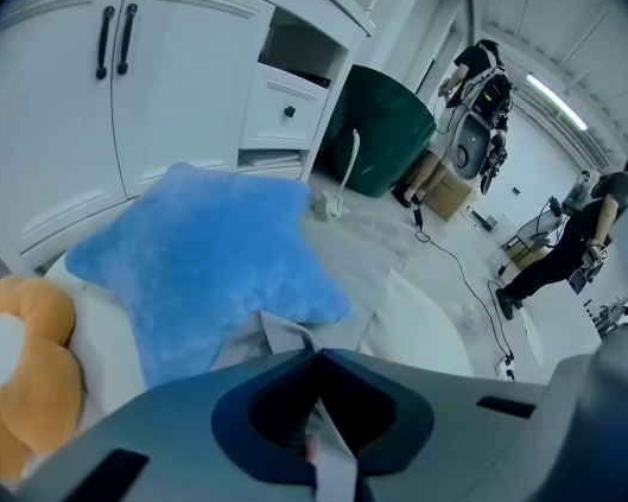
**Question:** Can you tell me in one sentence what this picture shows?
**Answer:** A gripper is holding a piece of greyish cloth near some plush cushions and white cabinets, with people standing in the background.

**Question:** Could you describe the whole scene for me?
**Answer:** A gripper in the foreground has greyish fabric between its jaws, with a blue star-shaped cushion and an orange and white plush cushion just beyond it. White cabinets with dark handles stand behind them, next to a large dark green container. On the right, people in dark tops are standing in a bright room with cables running across the floor.

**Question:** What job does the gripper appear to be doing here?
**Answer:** It seems to be handling a piece of greyish cloth.

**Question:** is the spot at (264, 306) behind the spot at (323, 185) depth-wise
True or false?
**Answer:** false

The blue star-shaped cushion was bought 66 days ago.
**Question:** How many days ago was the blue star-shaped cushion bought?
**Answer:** 66 days ago

